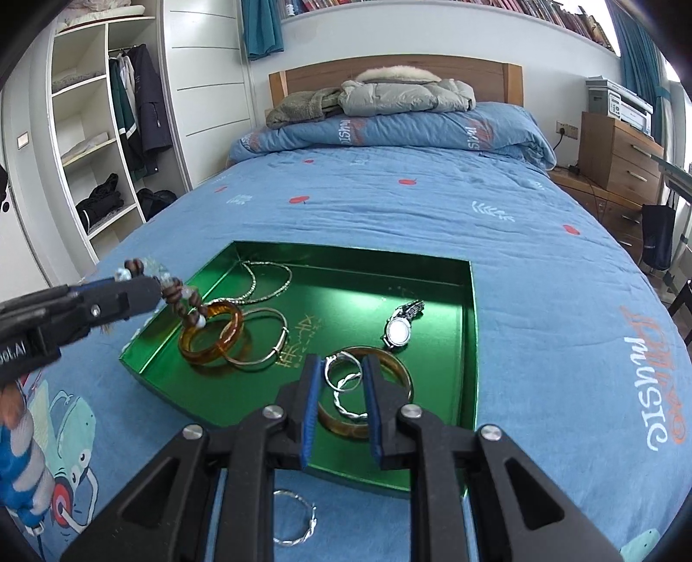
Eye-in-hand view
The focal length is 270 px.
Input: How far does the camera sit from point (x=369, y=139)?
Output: 98.1 centimetres
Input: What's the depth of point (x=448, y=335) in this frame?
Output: 21.9 centimetres
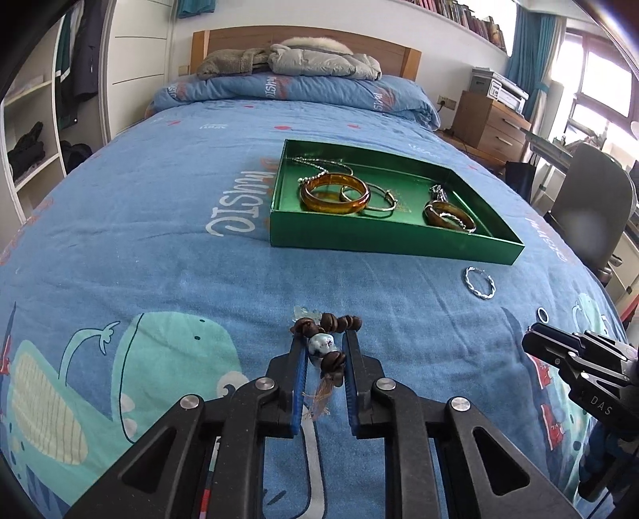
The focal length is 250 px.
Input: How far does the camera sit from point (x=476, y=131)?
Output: 130.3 centimetres
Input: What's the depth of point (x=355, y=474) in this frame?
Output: 10.3 centimetres
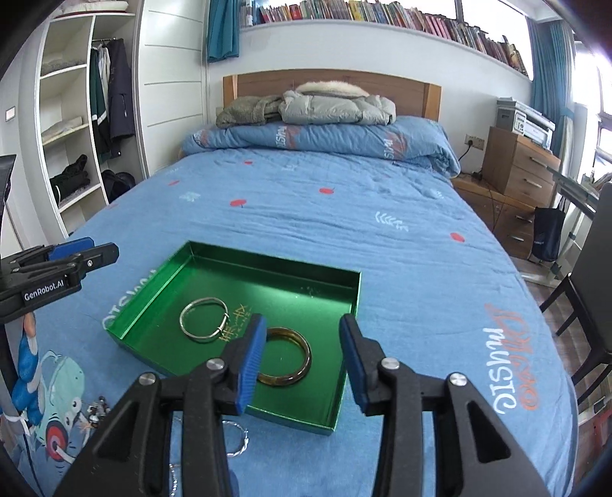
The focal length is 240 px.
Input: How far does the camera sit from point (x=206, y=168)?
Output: 88.2 centimetres
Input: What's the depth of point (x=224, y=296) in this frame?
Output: 32.5 centimetres
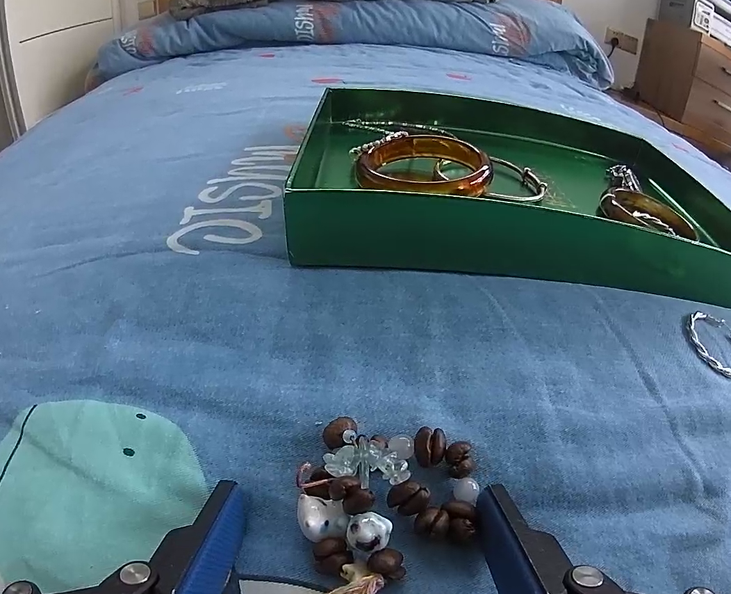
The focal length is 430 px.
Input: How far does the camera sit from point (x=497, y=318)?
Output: 16.0 centimetres
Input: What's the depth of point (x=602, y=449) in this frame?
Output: 11.7 centimetres
